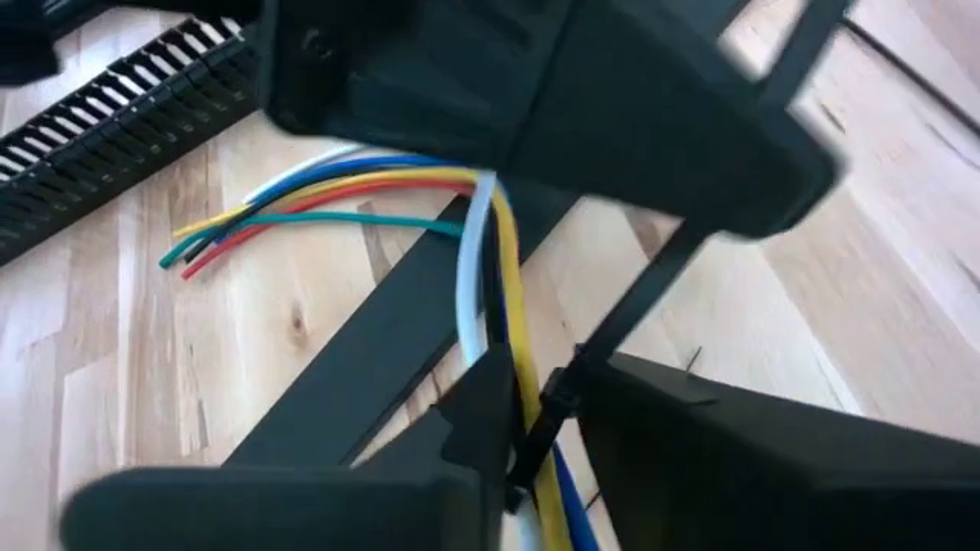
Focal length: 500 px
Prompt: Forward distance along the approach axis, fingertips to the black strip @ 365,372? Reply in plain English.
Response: Estimated 0.118m.

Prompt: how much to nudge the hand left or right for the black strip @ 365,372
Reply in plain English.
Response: Around 0.074m to the left.

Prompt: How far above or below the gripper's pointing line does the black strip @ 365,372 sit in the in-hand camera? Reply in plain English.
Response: Around 0.075m down, I think.

